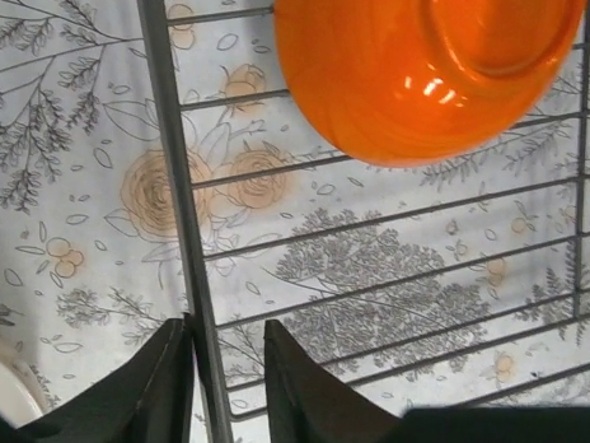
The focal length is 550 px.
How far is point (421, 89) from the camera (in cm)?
18.1
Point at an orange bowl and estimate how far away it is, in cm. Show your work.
Location: (427, 27)
Endpoints: (279, 55), (565, 55)
Span in the image = 565 - 279 = 286 px
Physical span: about 9.7 cm
Depth = focal length * physical span / span in the image = 550 * 9.7 / 286 = 18.7 cm
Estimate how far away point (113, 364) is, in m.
0.249
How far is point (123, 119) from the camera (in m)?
0.225
